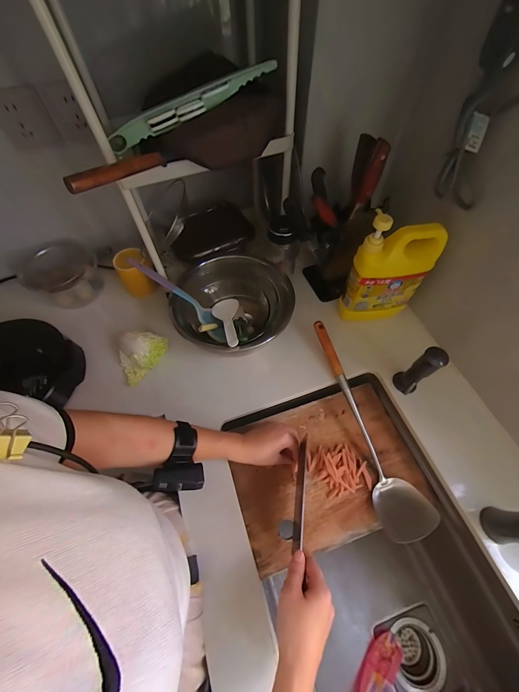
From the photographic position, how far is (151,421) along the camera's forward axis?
0.414 m

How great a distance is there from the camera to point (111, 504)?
0.762ft

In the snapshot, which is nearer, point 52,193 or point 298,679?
point 298,679

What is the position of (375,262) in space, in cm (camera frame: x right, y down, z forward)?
(20.7, -14.8, 49.7)

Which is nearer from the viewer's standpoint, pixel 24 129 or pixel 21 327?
pixel 24 129

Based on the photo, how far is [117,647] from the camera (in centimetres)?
18.2

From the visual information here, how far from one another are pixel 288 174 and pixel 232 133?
171 millimetres

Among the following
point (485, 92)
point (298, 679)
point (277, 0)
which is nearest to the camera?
point (298, 679)

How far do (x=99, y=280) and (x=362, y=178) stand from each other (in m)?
0.646

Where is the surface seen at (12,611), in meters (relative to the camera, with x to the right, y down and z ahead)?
(-0.142, 0.153, 0.160)

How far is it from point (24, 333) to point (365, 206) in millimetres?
719

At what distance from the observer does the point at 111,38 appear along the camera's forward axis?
46.8cm

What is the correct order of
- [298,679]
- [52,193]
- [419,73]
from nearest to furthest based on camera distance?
[298,679], [419,73], [52,193]

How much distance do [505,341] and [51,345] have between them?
91.0 centimetres

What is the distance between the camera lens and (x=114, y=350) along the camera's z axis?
607 millimetres

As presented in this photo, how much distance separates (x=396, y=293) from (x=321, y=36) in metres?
0.420

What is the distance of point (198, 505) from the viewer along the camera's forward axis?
47.3cm

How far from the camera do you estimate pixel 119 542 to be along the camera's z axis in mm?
219

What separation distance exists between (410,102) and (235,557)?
0.824m

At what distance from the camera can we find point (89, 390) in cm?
59.5

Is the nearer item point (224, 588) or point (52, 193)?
point (224, 588)

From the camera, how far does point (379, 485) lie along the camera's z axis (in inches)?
20.38

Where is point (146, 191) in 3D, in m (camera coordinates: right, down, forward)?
(-0.251, -0.342, 0.619)
